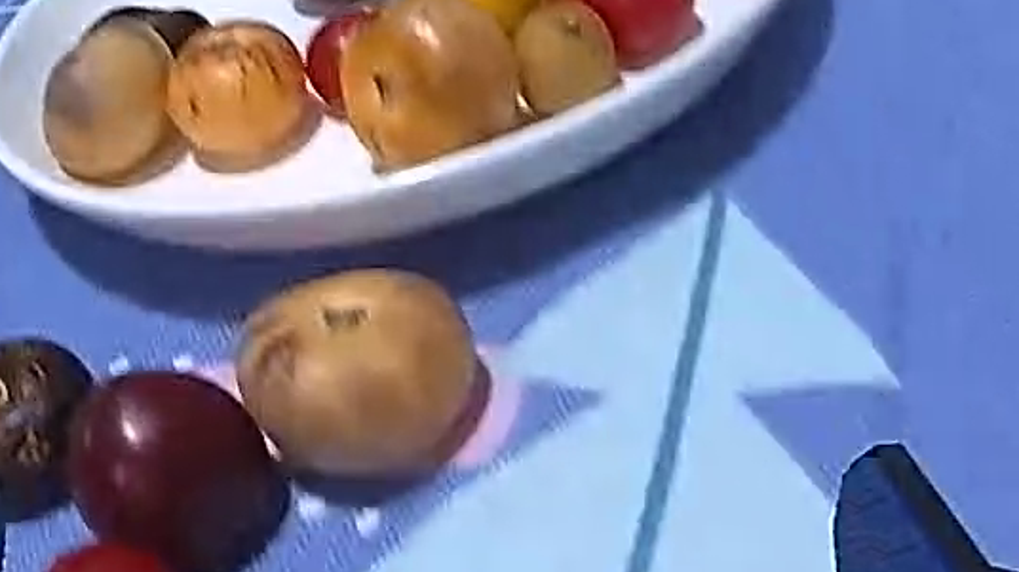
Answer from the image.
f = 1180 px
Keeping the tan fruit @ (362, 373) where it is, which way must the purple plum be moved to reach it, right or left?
right
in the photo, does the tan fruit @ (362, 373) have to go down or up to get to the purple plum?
down
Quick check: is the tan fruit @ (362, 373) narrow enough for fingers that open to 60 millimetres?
yes
